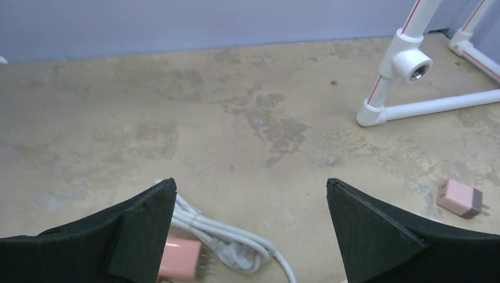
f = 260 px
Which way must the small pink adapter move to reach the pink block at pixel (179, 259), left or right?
Left.
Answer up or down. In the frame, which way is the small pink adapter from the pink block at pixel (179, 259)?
Up.
